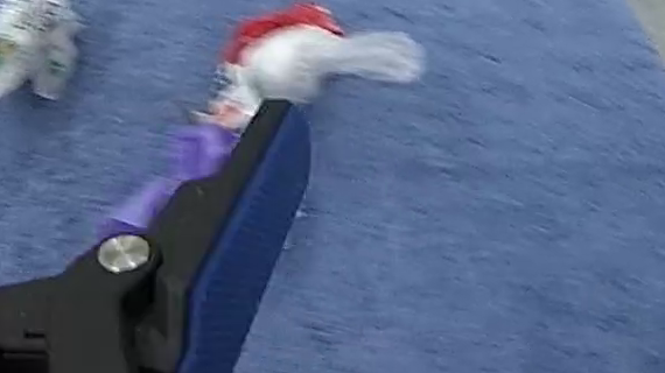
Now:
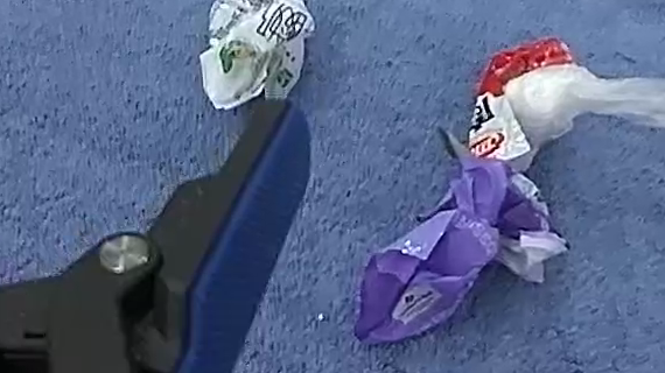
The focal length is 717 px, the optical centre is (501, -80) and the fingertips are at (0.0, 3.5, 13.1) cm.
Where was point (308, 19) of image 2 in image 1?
[65, 9]
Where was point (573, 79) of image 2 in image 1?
[309, 41]
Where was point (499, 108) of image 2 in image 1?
[242, 77]
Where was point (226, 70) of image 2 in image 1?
out of view
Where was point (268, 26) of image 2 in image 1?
[25, 19]
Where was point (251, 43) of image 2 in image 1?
[11, 38]
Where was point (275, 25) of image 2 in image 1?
[32, 17]
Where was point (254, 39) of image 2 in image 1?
[13, 33]
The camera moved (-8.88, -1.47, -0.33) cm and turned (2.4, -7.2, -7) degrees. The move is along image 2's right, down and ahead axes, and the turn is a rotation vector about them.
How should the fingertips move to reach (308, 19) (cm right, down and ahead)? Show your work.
Match in image 1: (65, 9)
Lens distortion: too large to triangulate
Depth by eye ≈ 33.2 cm
Right of the camera ≈ -9.2 cm
Down from the camera ≈ 4.7 cm
Offset = (right, down, depth) − fingertips = (-9.2, 4.7, 33.2) − (0.0, 3.5, 13.1) = (-9.2, 1.2, 20.1) cm
Would the fingertips close on that exact spot? no
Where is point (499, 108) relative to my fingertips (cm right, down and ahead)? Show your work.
Match in image 1: (242, 77)
Lens distortion: too large to triangulate
Depth by eye ≈ 32.1 cm
Right of the camera ≈ -0.1 cm
Down from the camera ≈ 8.6 cm
Offset = (right, down, depth) − fingertips = (-0.1, 8.6, 32.1) − (0.0, 3.5, 13.1) = (-0.1, 5.1, 19.0) cm
Would the fingertips close on that exact spot? no
